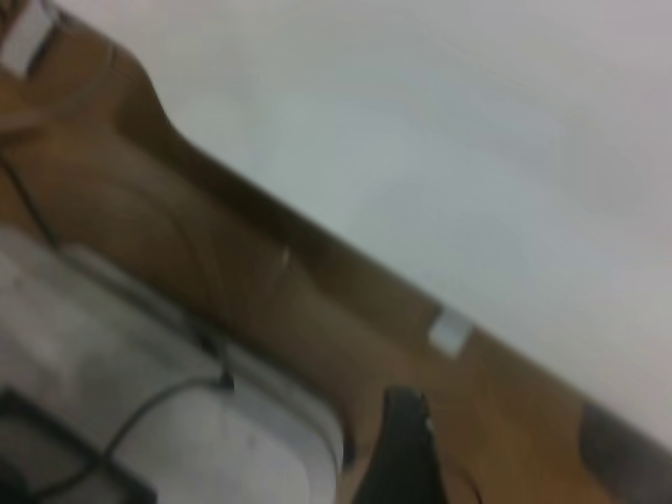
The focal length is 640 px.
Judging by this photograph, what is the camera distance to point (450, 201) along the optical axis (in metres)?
0.360

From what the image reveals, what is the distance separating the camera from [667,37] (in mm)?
358

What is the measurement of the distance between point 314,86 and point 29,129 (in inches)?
7.05

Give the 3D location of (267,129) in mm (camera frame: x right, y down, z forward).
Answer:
(-36, -73, 364)

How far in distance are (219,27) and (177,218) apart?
0.372 ft

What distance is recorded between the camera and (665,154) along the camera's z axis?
356 mm

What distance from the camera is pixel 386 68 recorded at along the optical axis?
0.364m

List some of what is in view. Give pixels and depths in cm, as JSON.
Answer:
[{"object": "brown floor", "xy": [209, 252], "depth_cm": 38.4}, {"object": "pale plate", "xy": [158, 419], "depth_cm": 38.5}]

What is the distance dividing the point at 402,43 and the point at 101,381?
267 millimetres

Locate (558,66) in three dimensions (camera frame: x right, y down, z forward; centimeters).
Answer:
(12.7, -10.7, 36.0)

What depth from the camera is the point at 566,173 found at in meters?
0.357

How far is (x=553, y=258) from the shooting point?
0.354 meters

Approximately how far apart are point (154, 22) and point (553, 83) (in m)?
0.229

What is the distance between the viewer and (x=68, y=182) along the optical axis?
0.393m

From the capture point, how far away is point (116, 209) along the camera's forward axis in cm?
39.0
